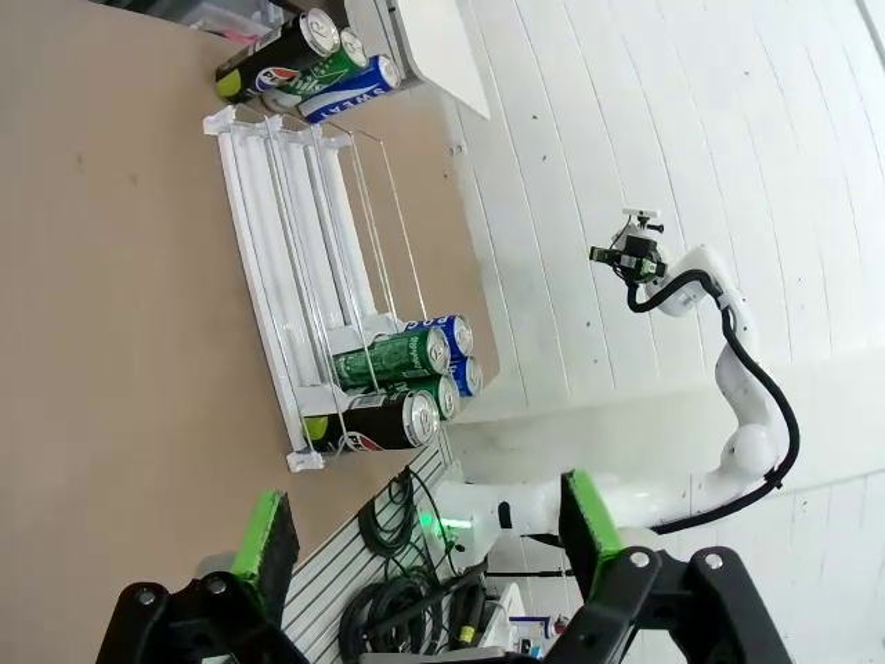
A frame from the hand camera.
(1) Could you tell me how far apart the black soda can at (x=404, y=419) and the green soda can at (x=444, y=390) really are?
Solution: About 9.1 cm.
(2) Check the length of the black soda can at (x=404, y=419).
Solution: About 13.4 cm.
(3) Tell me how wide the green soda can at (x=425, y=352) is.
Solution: About 4.7 cm.
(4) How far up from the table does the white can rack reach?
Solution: About 5.0 cm.
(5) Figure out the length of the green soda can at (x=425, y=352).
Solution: About 13.0 cm.
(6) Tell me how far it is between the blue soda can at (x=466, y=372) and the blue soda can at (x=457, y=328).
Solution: About 5.4 cm.
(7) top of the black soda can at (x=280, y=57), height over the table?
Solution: About 13.8 cm.
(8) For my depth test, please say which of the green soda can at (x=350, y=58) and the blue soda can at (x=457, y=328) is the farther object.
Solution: The blue soda can.
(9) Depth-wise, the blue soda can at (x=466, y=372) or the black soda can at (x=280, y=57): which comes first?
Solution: The black soda can.
